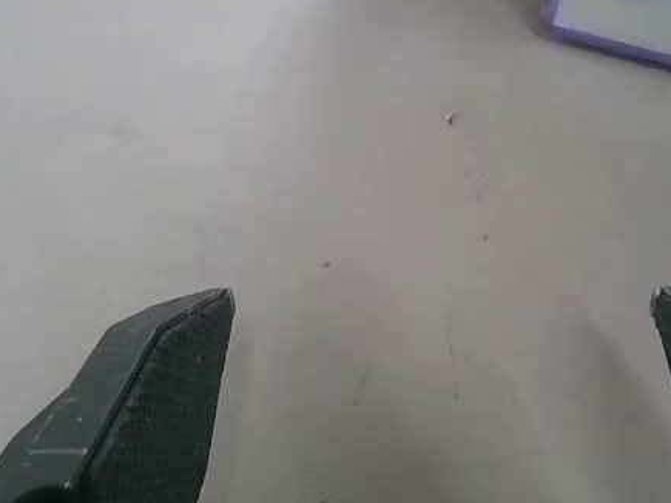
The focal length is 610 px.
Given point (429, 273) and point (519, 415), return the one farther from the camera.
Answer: point (429, 273)
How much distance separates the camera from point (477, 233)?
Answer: 137 mm
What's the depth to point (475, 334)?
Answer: 119 mm
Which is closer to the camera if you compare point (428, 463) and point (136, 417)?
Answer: point (136, 417)
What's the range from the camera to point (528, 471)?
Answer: 99 mm
